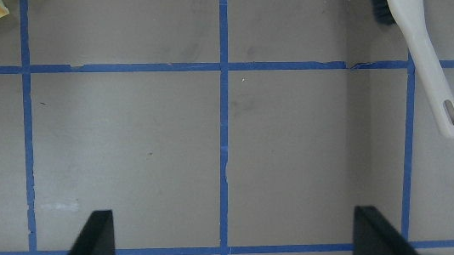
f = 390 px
> For the TCP to reach the brush handle near (x=443, y=104), what translation is needed in the TCP frame, in m?
right by 0.245 meters / up by 0.002 meters / forward by 0.261 meters
